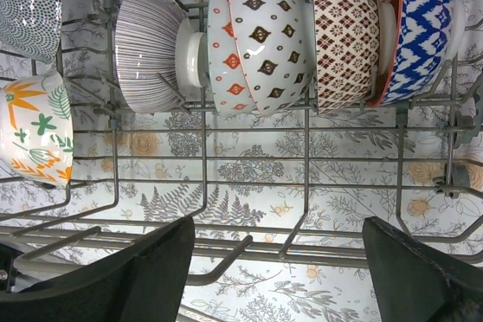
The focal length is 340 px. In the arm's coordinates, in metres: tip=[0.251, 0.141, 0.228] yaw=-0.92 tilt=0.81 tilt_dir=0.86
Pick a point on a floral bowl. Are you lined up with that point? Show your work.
Floral bowl: pixel (35, 110)
Spot straight below the gripper: (325, 173)
Gap right in the image ≈ -0.249 m
Gap up in the image ≈ 0.063 m
Image right, in the arm's axes = (cos(yaw), sin(yaw)) = (cos(-0.92), sin(-0.92)) = (0.606, -0.796)
Image up, in the arm's axes = (-sin(yaw), cos(yaw)) = (0.796, 0.606)
Move = gap right × image right + gap up × image up = -0.249 × (0.606, -0.796) + 0.063 × (0.796, 0.606) = (-0.101, 0.236) m
Target = tip + move = (0.251, 0.141) + (-0.101, 0.236) = (0.150, 0.377) m
Length of the move = √((-0.101)² + 0.236²) = 0.257 m
Lined up (within 0.02 m)? 0.257 ≥ 0.02, so no
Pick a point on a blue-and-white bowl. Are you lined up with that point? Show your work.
Blue-and-white bowl: pixel (428, 2)
Spot straight below the gripper: (325, 173)
Gap right in the image ≈ 0.074 m
Gap up in the image ≈ 0.118 m
Image right, in the arm's axes = (cos(yaw), sin(yaw)) = (cos(-0.92), sin(-0.92)) = (0.606, -0.796)
Image up, in the arm's axes = (-sin(yaw), cos(yaw)) = (0.796, 0.606)
Move = gap right × image right + gap up × image up = 0.074 × (0.606, -0.796) + 0.118 × (0.796, 0.606) = (0.139, 0.013) m
Target = tip + move = (0.251, 0.141) + (0.139, 0.013) = (0.390, 0.154) m
Length of the move = √(0.139² + 0.013²) = 0.140 m
Lined up (within 0.02 m)? 0.140 ≥ 0.02, so no
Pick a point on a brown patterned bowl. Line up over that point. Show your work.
Brown patterned bowl: pixel (344, 3)
Spot straight below the gripper: (325, 173)
Gap right in the image ≈ 0.024 m
Gap up in the image ≈ 0.125 m
Image right, in the arm's axes = (cos(yaw), sin(yaw)) = (cos(-0.92), sin(-0.92)) = (0.606, -0.796)
Image up, in the arm's axes = (-sin(yaw), cos(yaw)) = (0.796, 0.606)
Move = gap right × image right + gap up × image up = 0.024 × (0.606, -0.796) + 0.125 × (0.796, 0.606) = (0.114, 0.057) m
Target = tip + move = (0.251, 0.141) + (0.114, 0.057) = (0.365, 0.198) m
Length of the move = √(0.114² + 0.057²) = 0.127 m
Already lined up (within 0.02 m)? 0.127 ≥ 0.02, so no
